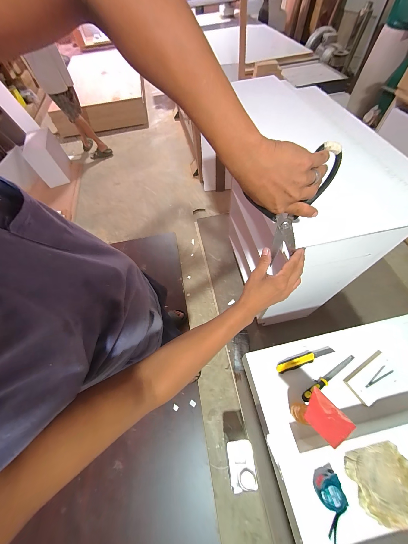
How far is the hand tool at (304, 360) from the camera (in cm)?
73.0
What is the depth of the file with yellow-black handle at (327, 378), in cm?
69.8
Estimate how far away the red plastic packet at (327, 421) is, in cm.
49.4
